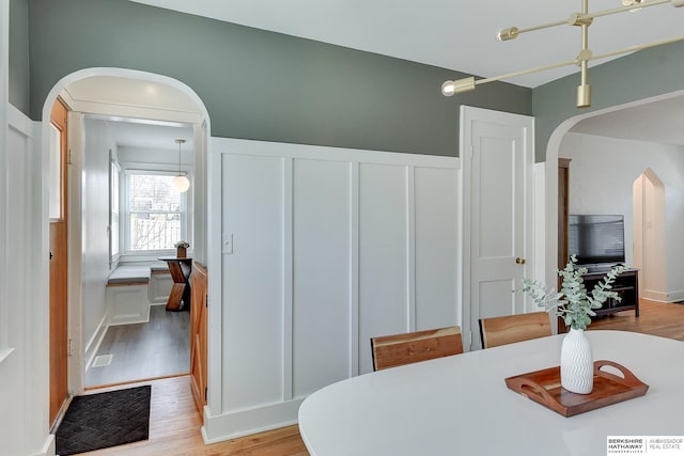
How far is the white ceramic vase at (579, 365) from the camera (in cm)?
120.1
